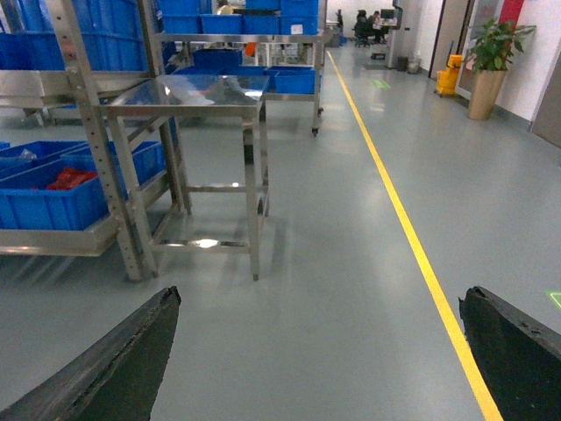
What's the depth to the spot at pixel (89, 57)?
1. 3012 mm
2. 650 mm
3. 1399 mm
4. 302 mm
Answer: 3
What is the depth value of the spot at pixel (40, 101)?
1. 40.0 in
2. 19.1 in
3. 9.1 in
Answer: 1
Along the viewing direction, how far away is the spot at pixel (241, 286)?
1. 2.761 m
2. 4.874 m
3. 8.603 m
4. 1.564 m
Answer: 4
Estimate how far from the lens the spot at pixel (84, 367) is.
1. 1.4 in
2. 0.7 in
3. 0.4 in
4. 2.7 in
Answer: 4
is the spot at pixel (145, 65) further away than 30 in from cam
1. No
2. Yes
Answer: 2
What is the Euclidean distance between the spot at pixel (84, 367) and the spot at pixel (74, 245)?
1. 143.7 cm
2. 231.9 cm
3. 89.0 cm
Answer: 1
